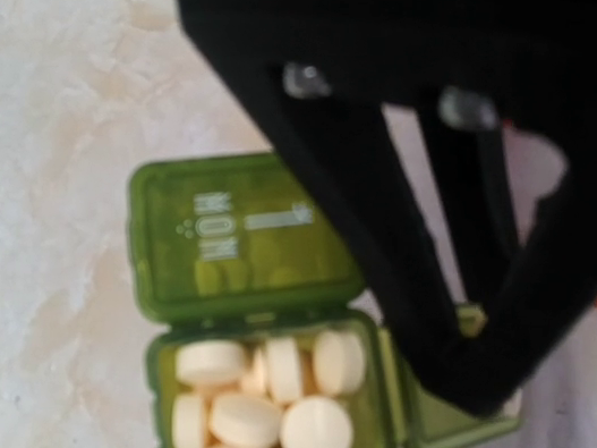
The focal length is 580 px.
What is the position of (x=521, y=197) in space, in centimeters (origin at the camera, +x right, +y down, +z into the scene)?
(9.6, -1.1, 24.1)

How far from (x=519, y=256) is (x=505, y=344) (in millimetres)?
18

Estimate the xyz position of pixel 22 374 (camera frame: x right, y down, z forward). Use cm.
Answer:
(-9.1, 4.9, 17.5)

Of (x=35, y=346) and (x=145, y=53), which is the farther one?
(x=145, y=53)

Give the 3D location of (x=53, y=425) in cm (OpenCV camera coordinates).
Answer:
(-7.9, 6.5, 17.2)

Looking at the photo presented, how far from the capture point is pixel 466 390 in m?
0.091

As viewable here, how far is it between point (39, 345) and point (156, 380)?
0.110m

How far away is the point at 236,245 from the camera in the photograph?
95mm

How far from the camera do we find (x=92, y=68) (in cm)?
22.0

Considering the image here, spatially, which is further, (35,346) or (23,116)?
(23,116)

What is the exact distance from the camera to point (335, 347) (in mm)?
95

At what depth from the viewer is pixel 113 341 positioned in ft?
0.609

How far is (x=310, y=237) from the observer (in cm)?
9.7

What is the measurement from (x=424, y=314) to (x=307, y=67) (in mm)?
43

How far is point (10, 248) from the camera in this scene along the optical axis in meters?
0.189

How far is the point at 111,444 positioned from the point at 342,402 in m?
0.112

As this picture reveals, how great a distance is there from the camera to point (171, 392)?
0.298 feet

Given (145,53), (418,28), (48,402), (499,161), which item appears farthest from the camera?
(145,53)

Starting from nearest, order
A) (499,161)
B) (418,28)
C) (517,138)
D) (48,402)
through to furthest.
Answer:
(418,28) < (499,161) < (48,402) < (517,138)

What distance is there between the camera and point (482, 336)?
0.081 meters

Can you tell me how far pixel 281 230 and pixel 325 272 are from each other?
0.033 feet

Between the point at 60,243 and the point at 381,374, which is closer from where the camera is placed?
the point at 381,374

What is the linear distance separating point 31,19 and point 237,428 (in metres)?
0.205
